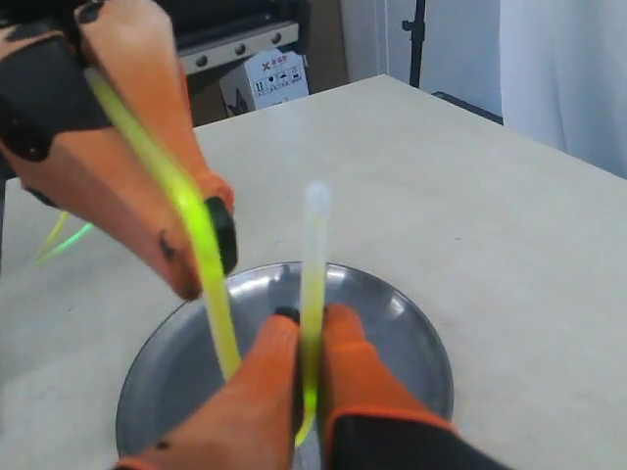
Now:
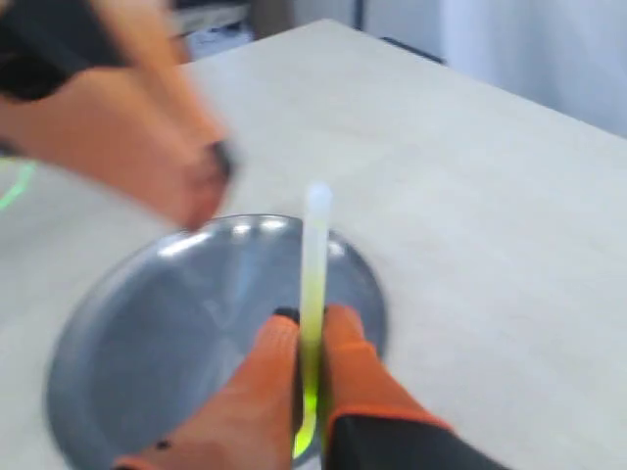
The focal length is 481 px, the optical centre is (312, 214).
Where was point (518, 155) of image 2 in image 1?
[583, 217]
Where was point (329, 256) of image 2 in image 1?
[389, 313]
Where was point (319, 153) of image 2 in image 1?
[376, 207]
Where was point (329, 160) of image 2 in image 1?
[386, 214]
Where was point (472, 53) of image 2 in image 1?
[529, 112]
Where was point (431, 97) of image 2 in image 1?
[489, 155]
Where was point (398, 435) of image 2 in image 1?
on the gripper
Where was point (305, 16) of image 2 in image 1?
[357, 71]
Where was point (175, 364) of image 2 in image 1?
hidden
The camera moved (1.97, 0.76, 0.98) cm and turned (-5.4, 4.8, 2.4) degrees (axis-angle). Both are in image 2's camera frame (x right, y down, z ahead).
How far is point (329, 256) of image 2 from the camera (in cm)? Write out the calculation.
Match in image 1: (389, 313)
Lens distortion: small
Corrected for the turn = (389, 313) rotated by (5.4, -4.8, -2.4) degrees = (350, 263)
Disparity in x = 350 - 329 = 21 px
Pixels from centre = 350 - 312 = 38 px
Depth = (focal length * move right - pixels from centre * move ahead) / disparity = (481 * 1.97 - 38 * 0.98) / 21 = (947.57 - 37.24) / 21 = 910.33 / 21 = 43.3 cm
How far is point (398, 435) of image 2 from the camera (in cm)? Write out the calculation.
Match in image 1: it moves with the camera, so can't triangulate
Depth by eye: about 6.6 cm
